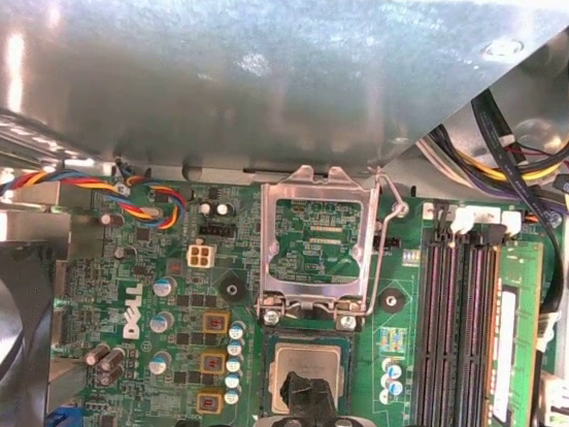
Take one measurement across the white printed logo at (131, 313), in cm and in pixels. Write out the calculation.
True span: about 2.5 cm
Opposite edges: (130, 339), (134, 286)
Span in pixels = sqrt((134 - 130)^2 + (339 - 286)^2) = 53 px
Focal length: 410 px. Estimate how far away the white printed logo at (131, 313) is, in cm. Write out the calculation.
Depth = focal length * true span / span in pixels = 410 * 2.5 / 53 = 19.3 cm
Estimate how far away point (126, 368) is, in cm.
19.4
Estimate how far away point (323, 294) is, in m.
0.188
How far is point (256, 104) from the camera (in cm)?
10.3
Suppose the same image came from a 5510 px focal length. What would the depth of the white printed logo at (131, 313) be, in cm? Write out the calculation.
Depth = focal length * true span / span in pixels = 5510 * 2.5 / 53 = 259.9 cm
